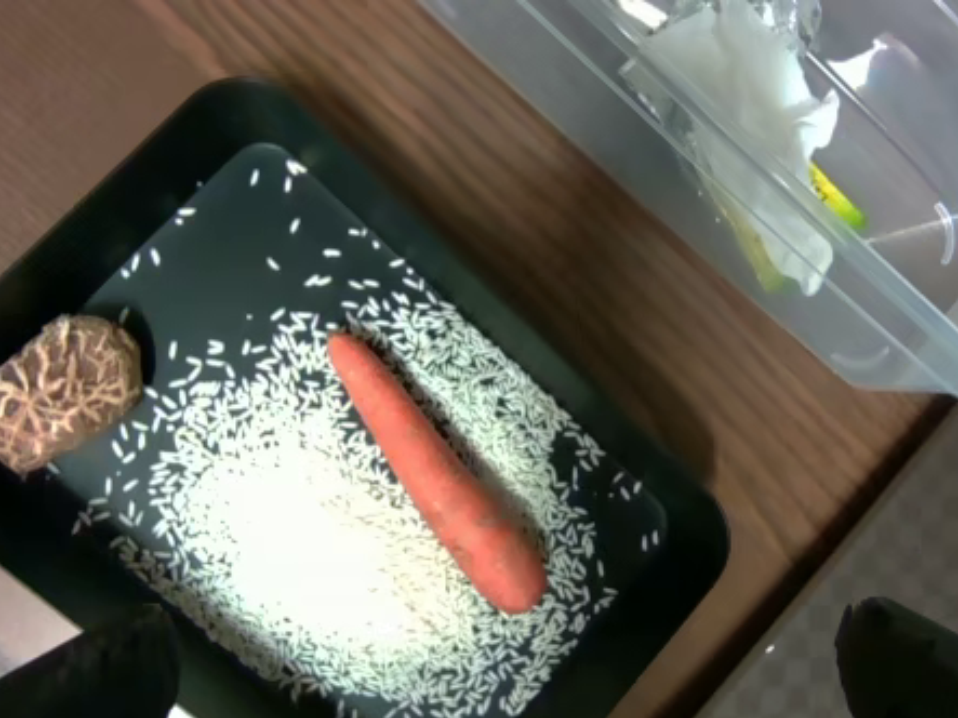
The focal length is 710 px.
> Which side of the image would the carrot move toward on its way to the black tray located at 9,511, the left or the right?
left
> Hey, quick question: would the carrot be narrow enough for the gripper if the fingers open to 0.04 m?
yes
